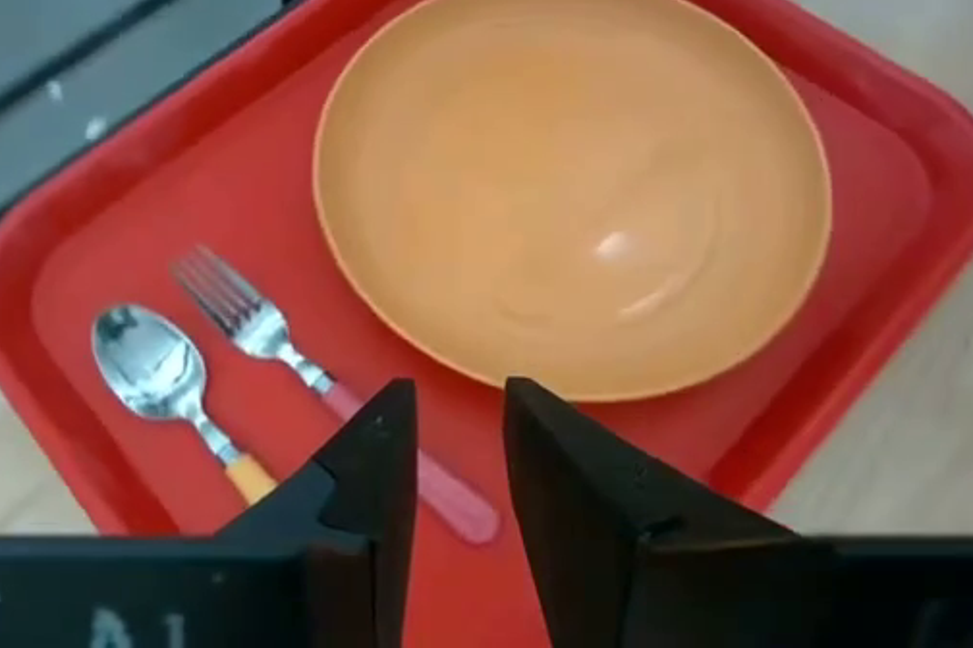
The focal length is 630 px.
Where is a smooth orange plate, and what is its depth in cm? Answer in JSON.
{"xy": [574, 168], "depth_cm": 34.8}
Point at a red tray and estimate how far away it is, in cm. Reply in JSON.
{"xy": [195, 178], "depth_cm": 35.6}
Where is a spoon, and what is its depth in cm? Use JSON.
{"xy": [149, 357], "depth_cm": 30.1}
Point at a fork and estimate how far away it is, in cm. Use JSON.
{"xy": [238, 309], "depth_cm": 31.7}
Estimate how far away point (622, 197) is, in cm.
33.8
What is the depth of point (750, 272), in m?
0.304
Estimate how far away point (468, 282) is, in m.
0.320
